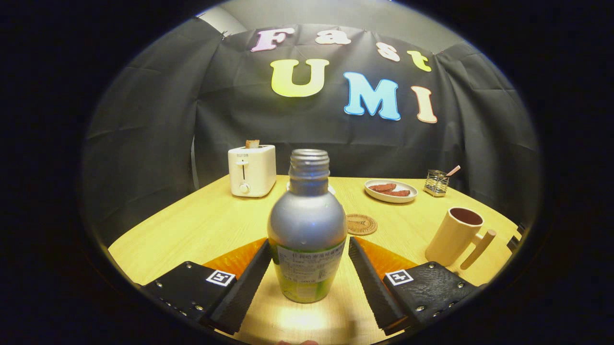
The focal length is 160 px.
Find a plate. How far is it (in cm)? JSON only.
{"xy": [382, 197], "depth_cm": 42.9}
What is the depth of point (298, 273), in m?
0.101
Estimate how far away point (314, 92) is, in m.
0.657
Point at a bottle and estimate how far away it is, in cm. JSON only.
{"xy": [308, 226], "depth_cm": 9.3}
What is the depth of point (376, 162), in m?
0.765
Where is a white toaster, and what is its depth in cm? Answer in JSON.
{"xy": [252, 169], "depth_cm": 40.6}
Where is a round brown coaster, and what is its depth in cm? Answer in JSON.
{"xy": [361, 223], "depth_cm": 32.0}
